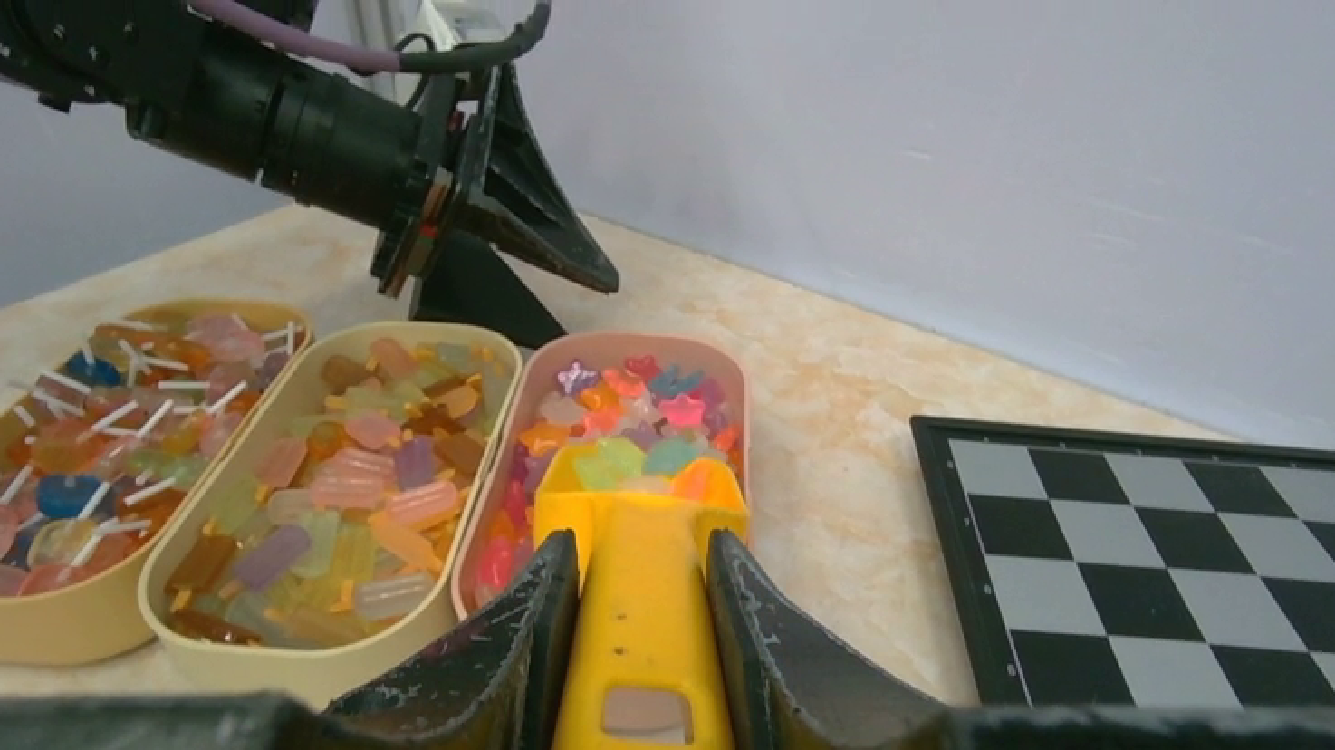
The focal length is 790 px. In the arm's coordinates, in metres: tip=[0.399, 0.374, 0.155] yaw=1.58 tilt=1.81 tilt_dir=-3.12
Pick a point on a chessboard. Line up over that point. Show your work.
Chessboard: at (1196, 575)
Where the gripper would land: (649, 548)
Error right in the picture ~ 0.214 m
Error up in the picture ~ 0.105 m, ignoring height (the point only appears below the landing spot because of the viewpoint)
Picture right, in the arm's axes = (cos(yaw), sin(yaw)) = (cos(1.58), sin(1.58)) = (-0.009, 1.000)
Picture up, in the arm's axes = (-sin(yaw), cos(yaw)) = (-1.000, -0.009)
Move = error right * picture right + error up * picture up = 0.214 * (-0.009, 1.000) + 0.105 * (-1.000, -0.009) = (-0.107, 0.213) m
Target = tip + move = (0.399, 0.374) + (-0.107, 0.213) = (0.292, 0.587) m
Distance to move = sqrt((-0.107)**2 + 0.213**2) = 0.238 m
Lined up before the move (within 0.02 m)? 0.238 >= 0.02, so no
